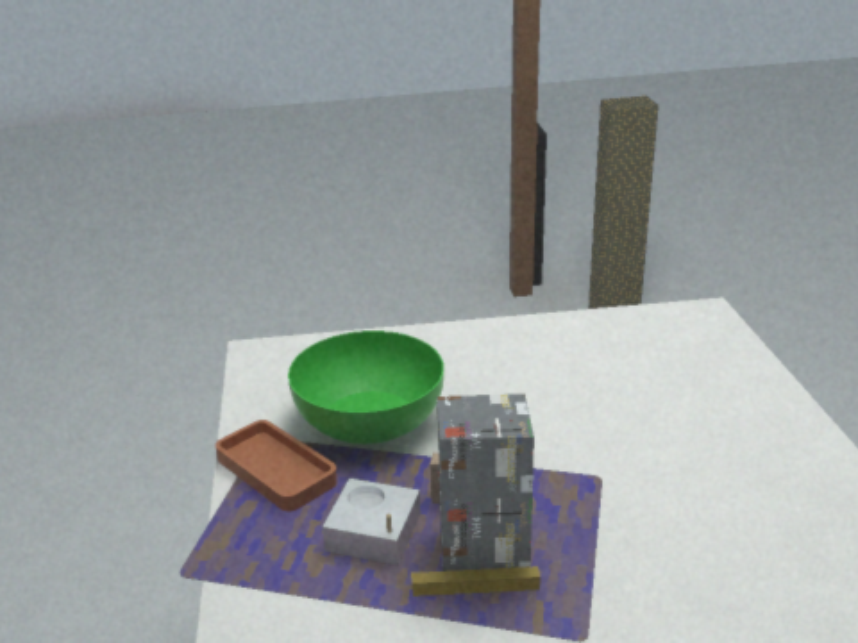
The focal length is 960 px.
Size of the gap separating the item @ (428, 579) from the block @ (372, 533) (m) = 0.034
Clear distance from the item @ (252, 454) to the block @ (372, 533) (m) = 0.035
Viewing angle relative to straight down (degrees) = 61
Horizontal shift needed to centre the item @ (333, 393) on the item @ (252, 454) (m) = 0.154
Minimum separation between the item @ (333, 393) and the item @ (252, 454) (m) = 0.025
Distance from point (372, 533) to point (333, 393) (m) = 0.319
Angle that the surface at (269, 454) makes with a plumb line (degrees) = 90
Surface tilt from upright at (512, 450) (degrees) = 0
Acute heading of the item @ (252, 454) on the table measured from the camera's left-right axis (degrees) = 45
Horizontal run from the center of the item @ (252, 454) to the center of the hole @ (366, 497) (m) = 0.156
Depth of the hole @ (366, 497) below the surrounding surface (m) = 0.011
